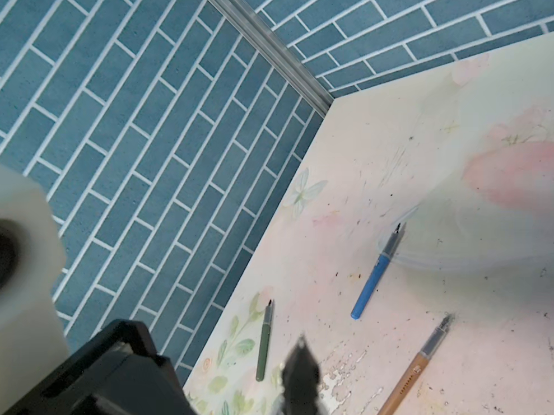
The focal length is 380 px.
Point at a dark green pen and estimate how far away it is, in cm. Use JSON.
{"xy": [268, 316], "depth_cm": 59.6}
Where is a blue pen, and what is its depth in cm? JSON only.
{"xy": [399, 232], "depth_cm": 46.8}
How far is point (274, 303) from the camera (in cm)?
60.2
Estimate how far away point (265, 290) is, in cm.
64.0
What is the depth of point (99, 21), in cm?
60.1
